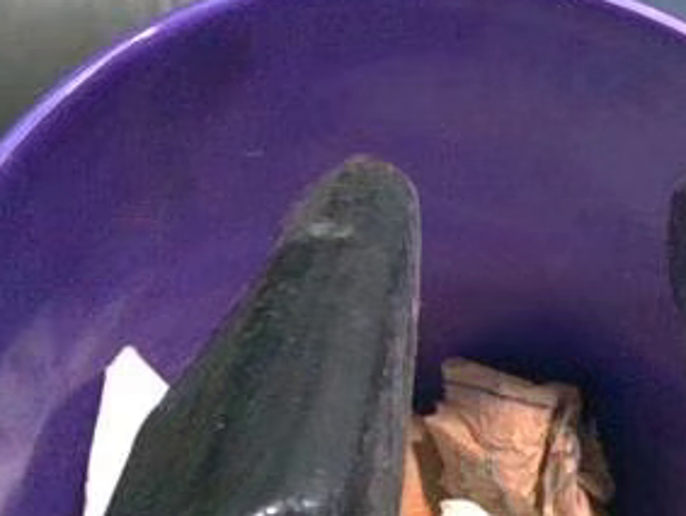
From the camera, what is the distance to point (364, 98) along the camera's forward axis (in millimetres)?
340

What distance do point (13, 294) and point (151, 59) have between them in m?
0.07

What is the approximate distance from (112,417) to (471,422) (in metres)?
0.18

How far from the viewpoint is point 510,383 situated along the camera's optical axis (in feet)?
1.49

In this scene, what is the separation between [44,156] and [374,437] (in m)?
0.22

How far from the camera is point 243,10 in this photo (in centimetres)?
28.7

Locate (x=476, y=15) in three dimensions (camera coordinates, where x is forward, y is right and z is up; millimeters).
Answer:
(316, 44, 80)

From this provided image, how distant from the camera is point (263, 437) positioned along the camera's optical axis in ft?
0.21

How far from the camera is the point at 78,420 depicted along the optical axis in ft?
1.06

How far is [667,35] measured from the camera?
302 millimetres

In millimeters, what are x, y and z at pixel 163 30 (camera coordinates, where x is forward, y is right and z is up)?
(276, -50, 64)

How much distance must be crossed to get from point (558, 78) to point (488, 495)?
20.5cm

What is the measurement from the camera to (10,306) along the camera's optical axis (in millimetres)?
275

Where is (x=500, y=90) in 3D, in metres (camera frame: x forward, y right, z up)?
(0.342, 0.056, 0.060)

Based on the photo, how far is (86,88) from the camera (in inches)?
10.48

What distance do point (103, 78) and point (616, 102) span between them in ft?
0.56

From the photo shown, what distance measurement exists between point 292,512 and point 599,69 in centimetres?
29.0

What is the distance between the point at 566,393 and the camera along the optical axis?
0.45 m
